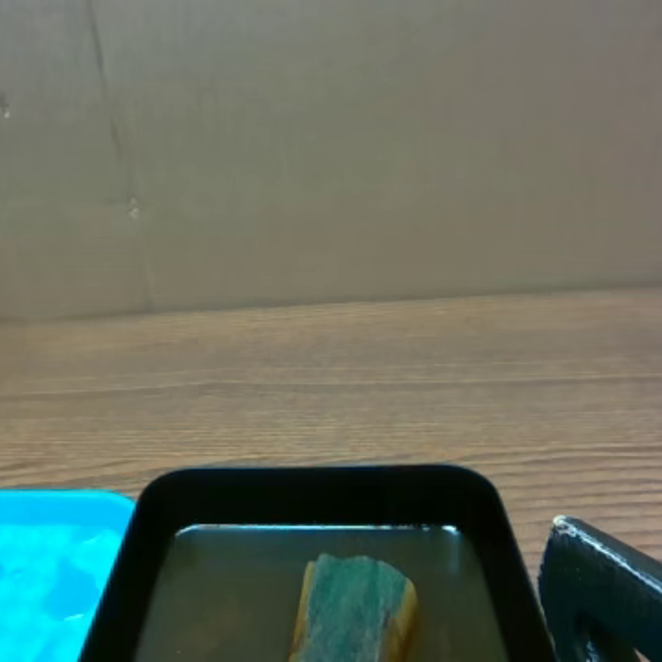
measured fingertip distance to the black tray seen at <313, 497>:
25.4 cm
